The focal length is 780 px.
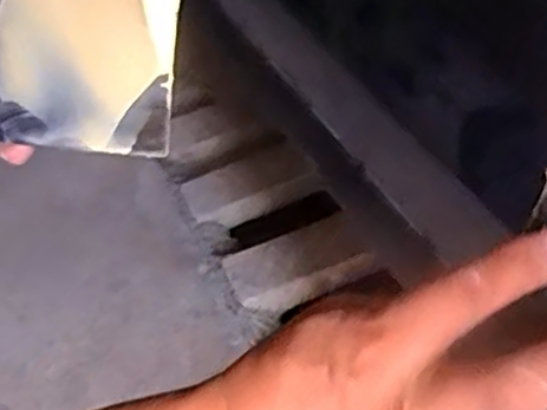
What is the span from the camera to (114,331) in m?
1.006

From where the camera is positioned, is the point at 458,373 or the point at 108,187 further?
the point at 108,187

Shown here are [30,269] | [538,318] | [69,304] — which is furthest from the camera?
[30,269]

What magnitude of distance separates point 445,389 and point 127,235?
3.472ft

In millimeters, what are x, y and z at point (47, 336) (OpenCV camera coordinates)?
(-297, 173, 1033)

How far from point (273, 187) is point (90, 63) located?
105.4 cm

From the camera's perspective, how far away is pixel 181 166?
1386 millimetres

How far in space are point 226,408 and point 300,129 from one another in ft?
3.536

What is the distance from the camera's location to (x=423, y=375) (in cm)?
26.7

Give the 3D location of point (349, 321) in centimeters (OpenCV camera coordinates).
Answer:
(2.8, 4.3, 28.2)

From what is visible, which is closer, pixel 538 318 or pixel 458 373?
pixel 458 373

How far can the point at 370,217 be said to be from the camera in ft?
4.106

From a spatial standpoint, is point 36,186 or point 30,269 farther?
point 36,186

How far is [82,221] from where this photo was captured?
52.17 inches

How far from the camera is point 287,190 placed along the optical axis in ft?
4.288

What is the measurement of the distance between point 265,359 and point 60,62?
0.128 m

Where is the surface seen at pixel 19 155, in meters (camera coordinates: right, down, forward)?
(-0.094, -0.018, 0.293)

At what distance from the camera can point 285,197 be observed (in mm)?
1300

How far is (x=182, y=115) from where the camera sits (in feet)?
4.668

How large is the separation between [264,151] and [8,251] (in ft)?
1.477

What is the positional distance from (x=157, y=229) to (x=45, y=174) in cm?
27.3

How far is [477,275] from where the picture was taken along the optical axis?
10.75 inches

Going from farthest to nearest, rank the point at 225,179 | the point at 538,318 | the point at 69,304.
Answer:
the point at 225,179, the point at 69,304, the point at 538,318
